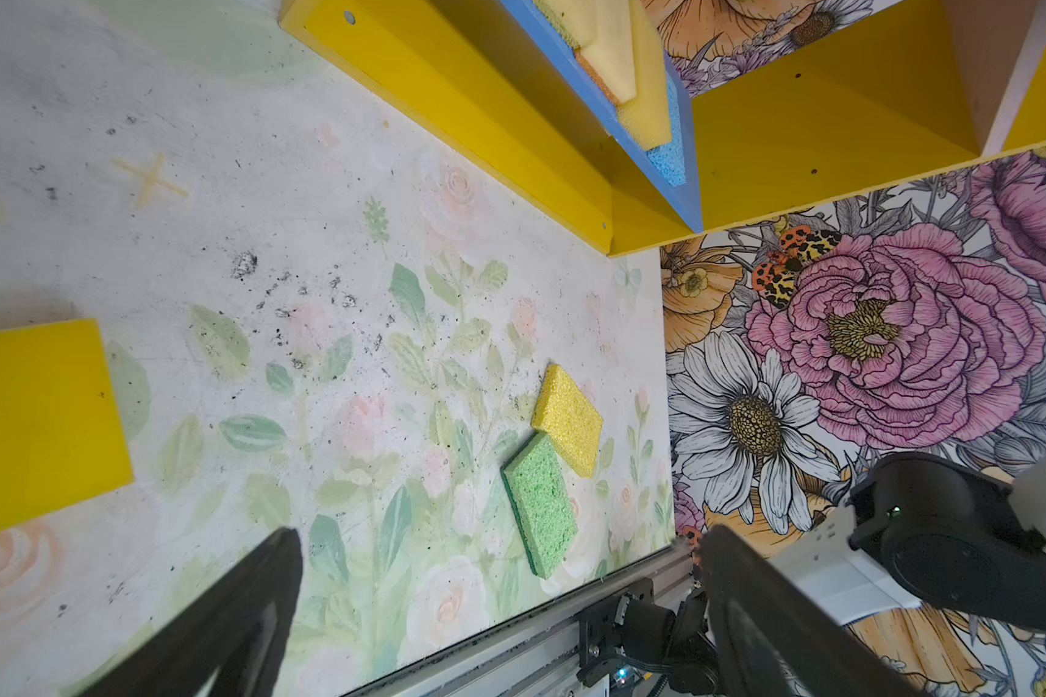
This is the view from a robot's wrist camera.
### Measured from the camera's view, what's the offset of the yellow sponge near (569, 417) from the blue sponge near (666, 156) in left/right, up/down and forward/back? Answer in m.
0.092 m left, 0.265 m down and 0.056 m forward

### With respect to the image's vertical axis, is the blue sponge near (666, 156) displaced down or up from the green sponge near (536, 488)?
up

